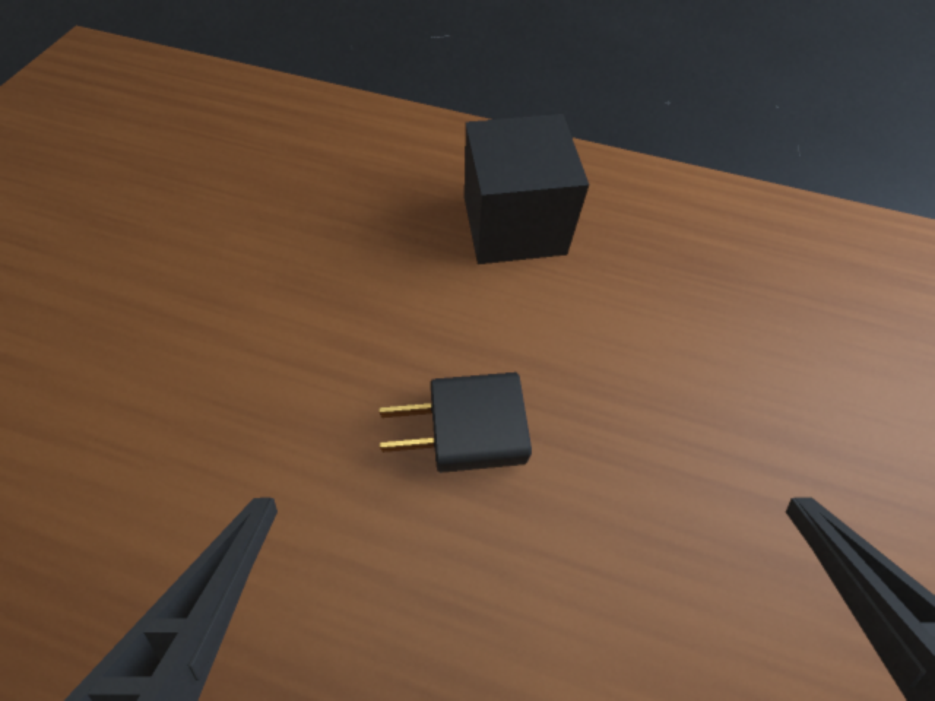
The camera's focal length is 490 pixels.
State the lateral offset of the spot at (x=89, y=440) with respect to the gripper tips. In centimeters, please. Format: JSON Count right as positive.
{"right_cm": -14.9}
Tell me if the plug is further right than the fingers. Format: JSON
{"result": false}
Which is closer to the hand's fingertips, the spot at (x=9, y=251) or the block? Format: JSON
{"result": "block"}
